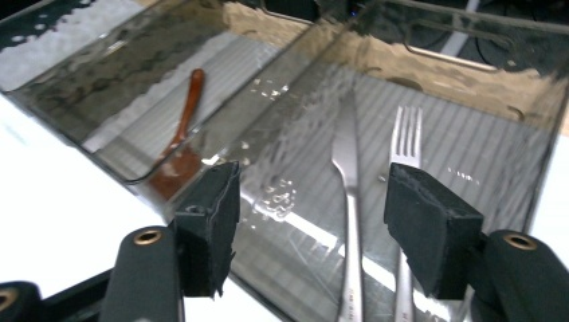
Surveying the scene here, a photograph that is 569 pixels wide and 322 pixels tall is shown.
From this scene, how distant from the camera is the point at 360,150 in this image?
0.841 feet

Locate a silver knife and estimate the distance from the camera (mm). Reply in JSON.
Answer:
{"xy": [349, 167], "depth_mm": 247}

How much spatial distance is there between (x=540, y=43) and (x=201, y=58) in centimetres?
33.5

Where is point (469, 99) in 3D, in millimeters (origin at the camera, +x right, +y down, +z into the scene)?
(175, -58, 275)

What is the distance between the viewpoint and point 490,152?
239mm

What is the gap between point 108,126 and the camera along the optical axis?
316mm

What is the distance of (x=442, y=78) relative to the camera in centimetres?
27.7

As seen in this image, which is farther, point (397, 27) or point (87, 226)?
point (397, 27)

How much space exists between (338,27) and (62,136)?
0.255 meters

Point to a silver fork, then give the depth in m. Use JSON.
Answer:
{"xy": [404, 140], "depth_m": 0.255}

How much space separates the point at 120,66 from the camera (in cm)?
30.2

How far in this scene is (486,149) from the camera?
0.792 ft

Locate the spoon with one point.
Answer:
[181, 140]

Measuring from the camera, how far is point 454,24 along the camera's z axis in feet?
0.797

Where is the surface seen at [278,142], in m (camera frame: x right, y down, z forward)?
(-0.005, -0.014, 0.231)

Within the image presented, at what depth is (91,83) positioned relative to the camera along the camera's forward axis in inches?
11.29

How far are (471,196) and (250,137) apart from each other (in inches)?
6.76

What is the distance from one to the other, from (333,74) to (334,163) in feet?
0.259

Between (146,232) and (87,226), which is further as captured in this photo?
(87,226)

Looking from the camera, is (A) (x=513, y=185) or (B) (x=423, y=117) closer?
(A) (x=513, y=185)
